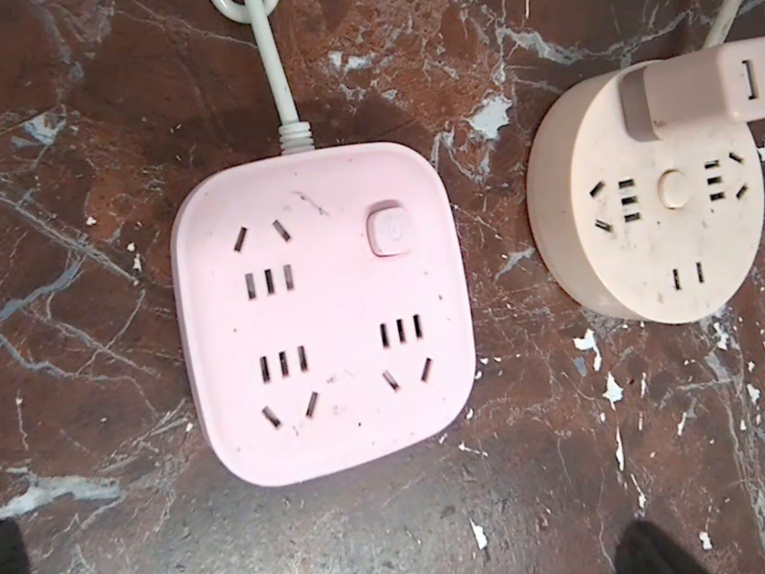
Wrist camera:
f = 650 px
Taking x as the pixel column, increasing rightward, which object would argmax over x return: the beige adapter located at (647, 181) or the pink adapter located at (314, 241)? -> the beige adapter
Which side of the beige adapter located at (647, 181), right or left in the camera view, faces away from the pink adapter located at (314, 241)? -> right
